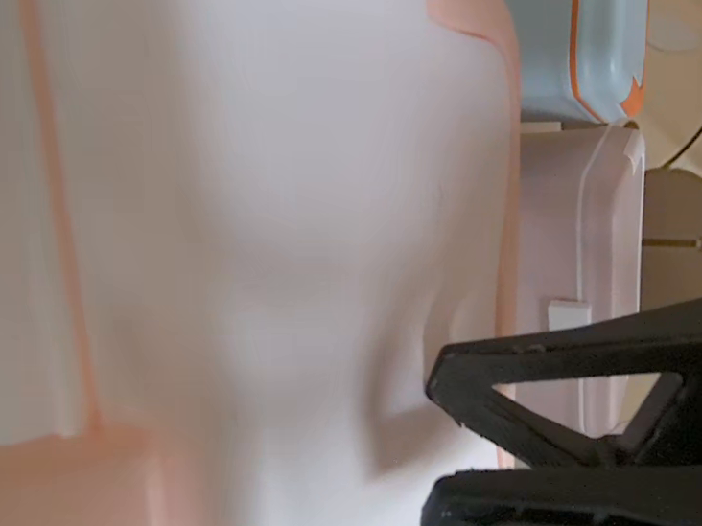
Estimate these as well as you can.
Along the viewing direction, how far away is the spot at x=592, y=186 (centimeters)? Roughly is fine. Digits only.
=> 45
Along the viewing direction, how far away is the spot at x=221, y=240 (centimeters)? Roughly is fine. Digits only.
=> 9
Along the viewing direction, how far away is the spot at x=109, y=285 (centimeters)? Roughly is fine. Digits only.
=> 9
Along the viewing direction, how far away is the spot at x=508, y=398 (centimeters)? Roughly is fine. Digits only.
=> 17
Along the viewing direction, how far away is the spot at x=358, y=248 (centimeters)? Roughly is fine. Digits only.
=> 12
